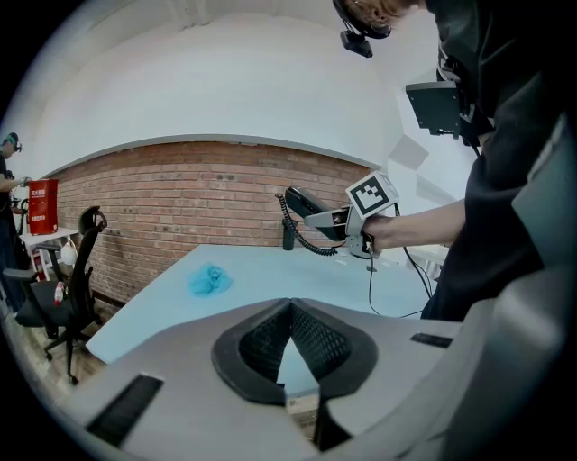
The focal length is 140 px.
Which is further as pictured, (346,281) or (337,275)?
(337,275)

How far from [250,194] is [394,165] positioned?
3.550ft

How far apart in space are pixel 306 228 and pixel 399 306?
0.715 meters

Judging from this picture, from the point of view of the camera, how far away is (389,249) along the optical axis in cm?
90.4

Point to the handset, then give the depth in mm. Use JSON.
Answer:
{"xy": [306, 203], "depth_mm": 318}

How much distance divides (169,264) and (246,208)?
0.694 m

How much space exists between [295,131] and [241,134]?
309 millimetres

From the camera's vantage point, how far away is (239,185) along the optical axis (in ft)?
2.668

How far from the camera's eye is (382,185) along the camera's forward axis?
0.194 m

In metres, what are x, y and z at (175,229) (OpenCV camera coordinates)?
(-0.752, -0.002, 0.754)

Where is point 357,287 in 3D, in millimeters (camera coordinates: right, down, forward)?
(265, 224, 467)

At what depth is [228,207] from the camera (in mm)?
818

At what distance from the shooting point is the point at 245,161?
79.5 cm

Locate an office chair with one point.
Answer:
[77, 271]

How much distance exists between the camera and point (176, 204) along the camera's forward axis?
2.408 ft

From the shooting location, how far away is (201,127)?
578 mm

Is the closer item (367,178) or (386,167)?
(367,178)

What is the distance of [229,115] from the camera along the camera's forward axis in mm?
600

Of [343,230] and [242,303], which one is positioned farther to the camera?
[242,303]
